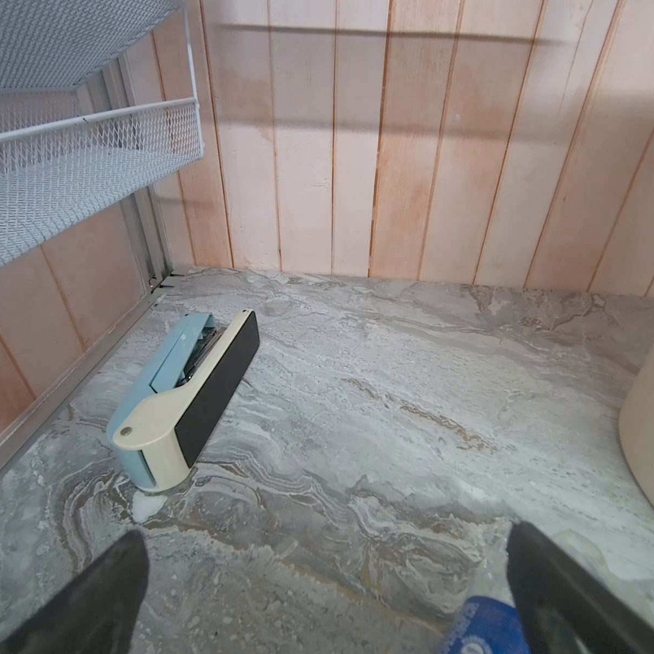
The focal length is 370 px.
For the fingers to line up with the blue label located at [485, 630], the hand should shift 6 centimetres right.
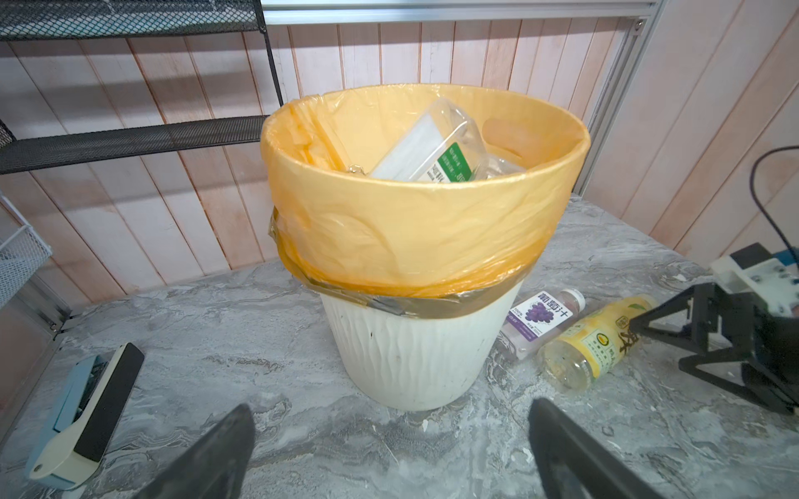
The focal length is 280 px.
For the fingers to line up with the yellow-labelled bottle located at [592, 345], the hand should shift 25 centimetres right.
